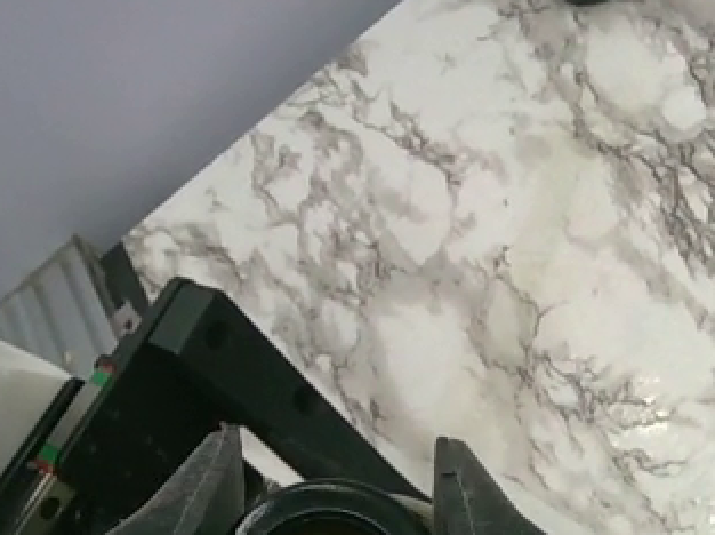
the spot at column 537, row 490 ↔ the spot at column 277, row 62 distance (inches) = 16
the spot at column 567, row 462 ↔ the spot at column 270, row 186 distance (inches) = 12
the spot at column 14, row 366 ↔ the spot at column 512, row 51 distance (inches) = 18
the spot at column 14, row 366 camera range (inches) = 9
